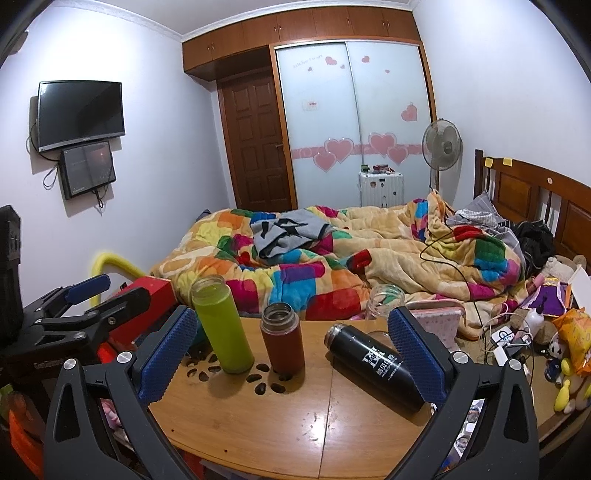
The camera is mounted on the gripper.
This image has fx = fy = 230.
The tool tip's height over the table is 26.3 cm.
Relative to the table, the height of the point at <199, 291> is 18.0 cm.
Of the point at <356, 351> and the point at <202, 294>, the point at <356, 351> is lower.
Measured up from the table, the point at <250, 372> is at 0.0 cm.
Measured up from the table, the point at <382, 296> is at 10.5 cm.
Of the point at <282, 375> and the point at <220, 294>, the point at <282, 375> is lower.
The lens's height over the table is 34.7 cm.
